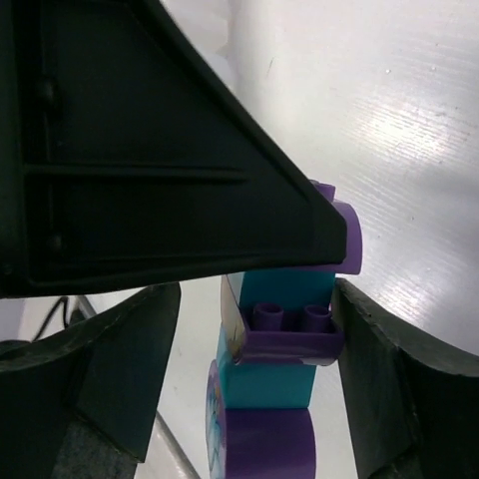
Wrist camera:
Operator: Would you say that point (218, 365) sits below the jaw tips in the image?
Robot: yes
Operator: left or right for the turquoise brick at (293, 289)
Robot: right
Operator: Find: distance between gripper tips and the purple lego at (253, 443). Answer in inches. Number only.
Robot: 2.1
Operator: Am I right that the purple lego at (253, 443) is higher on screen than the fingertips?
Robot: no
